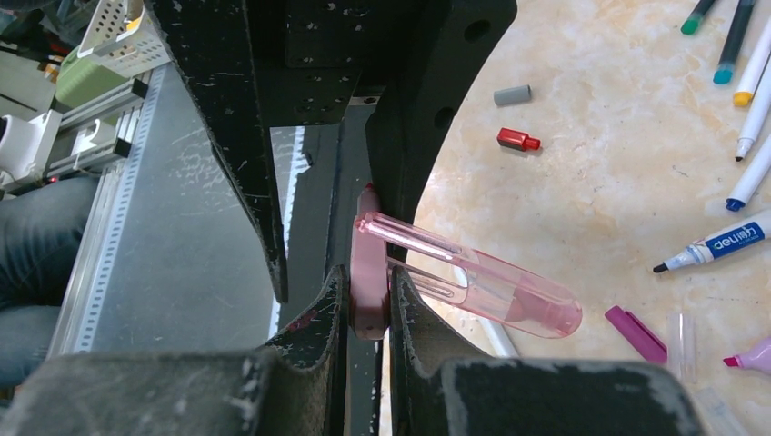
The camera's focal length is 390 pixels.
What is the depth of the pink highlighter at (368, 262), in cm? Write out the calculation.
True size ≈ 1.2 cm
Endpoints: (350, 262), (386, 262)
Size in the image = 386 - 350 = 36 px
Distance = focal length · true size / size in the image = 390 · 1.2 / 36 = 13.0 cm
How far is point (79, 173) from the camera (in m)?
0.74
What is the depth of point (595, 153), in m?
0.30
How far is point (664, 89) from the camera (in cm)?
28.9
